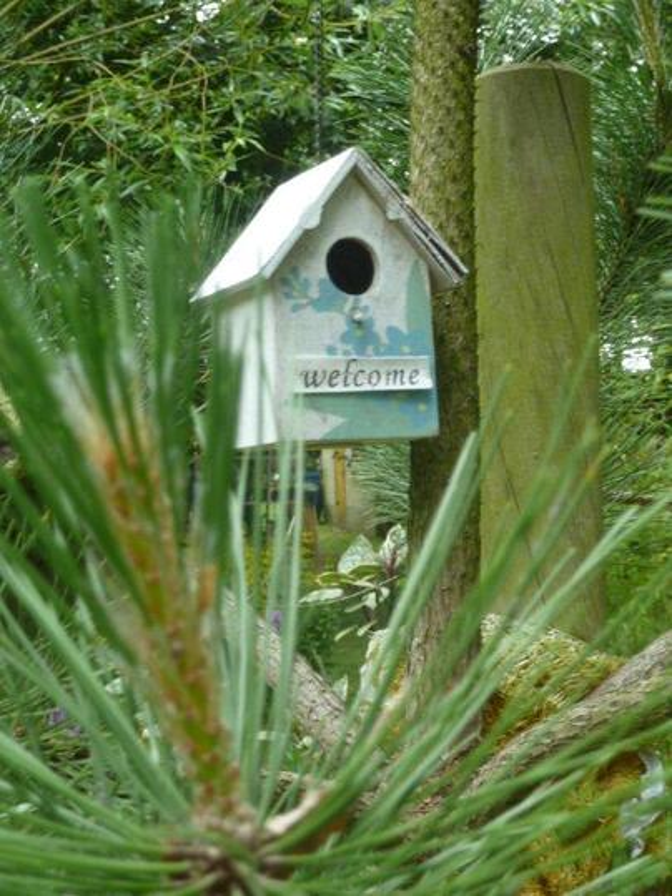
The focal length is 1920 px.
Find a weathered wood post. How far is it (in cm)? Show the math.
Position in the image: (536, 293)
Endpoints: (531, 64), (566, 627)
Size in the image = √((566 - 531)² + (627 - 64)²) = 564 px
True size ≈ 42.4 cm
Depth = focal length × true size / size in the image = 1920 × 42.4 / 564 = 144.3 cm
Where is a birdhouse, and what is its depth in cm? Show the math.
Position in the image: (333, 310)
Endpoints: (330, 443), (346, 150)
Size in the image = √((346 - 330)² + (443 - 150)²) = 293 px
True size ≈ 20.5 cm
Depth = focal length × true size / size in the image = 1920 × 20.5 / 293 = 134.3 cm
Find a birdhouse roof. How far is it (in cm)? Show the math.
Position in the image: (306, 215)
Endpoints: (217, 265), (416, 211)
Size in the image = √((416 - 217)² + (265 - 211)²) = 206 px
True size ≈ 14.4 cm
Depth = focal length × true size / size in the image = 1920 × 14.4 / 206 = 134.2 cm
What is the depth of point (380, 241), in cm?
137.5
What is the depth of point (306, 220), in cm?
133.3
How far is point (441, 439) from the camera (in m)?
1.301
